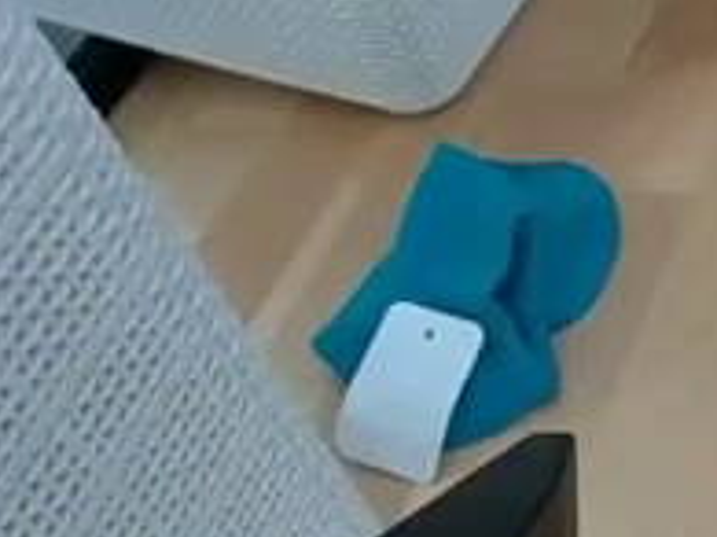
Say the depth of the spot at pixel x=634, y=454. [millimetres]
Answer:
Around 315 mm.
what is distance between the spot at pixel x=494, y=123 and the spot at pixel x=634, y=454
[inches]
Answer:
Around 6.1 in.
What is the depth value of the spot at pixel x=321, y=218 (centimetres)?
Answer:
Around 43.7 cm.
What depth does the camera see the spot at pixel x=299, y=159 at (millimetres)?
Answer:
Around 465 mm.
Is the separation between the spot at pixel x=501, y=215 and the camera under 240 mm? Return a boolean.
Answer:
False
